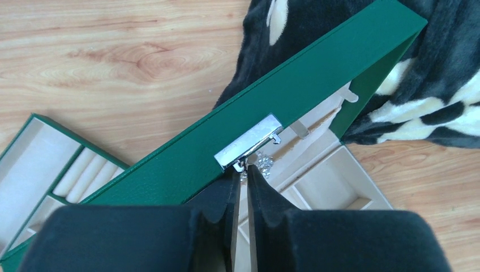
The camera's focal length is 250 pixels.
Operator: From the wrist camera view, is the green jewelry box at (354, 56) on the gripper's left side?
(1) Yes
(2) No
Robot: 2
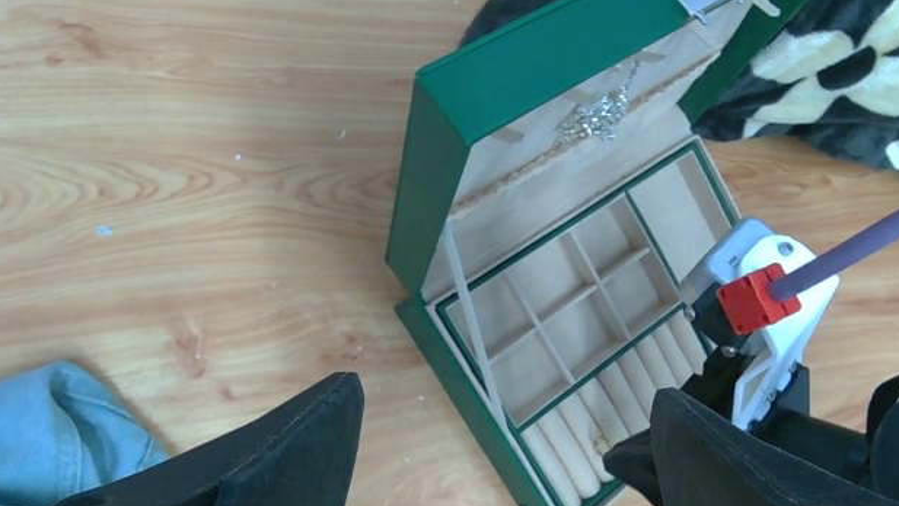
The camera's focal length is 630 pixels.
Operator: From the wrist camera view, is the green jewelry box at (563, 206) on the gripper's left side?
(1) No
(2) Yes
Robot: 1
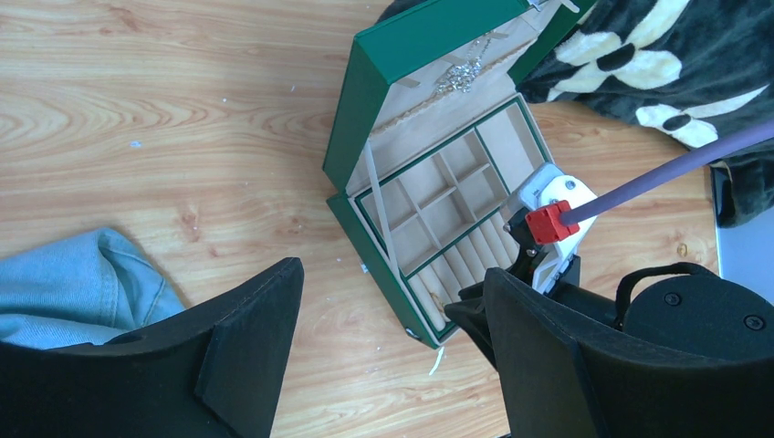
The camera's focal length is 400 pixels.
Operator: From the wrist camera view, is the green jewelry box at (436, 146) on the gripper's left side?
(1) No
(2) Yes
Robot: 1
